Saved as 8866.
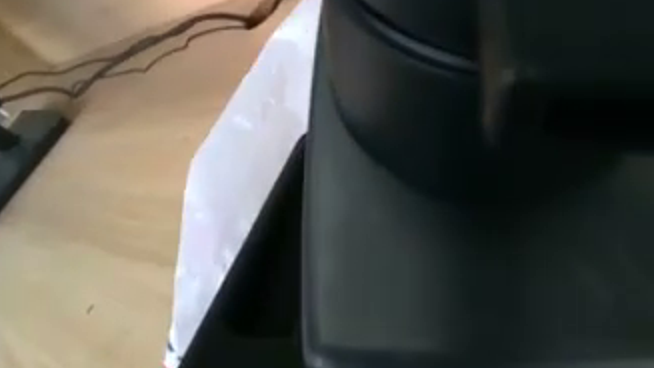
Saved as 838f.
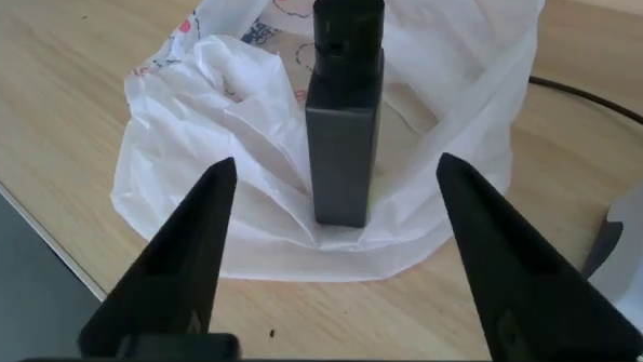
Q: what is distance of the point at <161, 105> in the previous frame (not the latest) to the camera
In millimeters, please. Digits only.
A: 635
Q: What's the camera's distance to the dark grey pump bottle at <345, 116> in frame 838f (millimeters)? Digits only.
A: 151
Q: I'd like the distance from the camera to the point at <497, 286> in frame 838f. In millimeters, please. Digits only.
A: 89
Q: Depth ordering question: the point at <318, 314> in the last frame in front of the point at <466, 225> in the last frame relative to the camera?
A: no
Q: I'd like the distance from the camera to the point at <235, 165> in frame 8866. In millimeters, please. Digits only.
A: 207
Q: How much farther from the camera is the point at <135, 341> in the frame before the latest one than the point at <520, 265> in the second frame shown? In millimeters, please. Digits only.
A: 305
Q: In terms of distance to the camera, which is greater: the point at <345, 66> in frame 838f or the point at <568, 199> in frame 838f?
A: point at <568, 199> in frame 838f
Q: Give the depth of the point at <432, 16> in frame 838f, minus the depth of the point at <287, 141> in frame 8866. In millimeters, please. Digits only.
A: 113
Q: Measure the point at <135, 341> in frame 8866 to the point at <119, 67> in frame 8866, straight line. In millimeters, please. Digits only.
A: 524
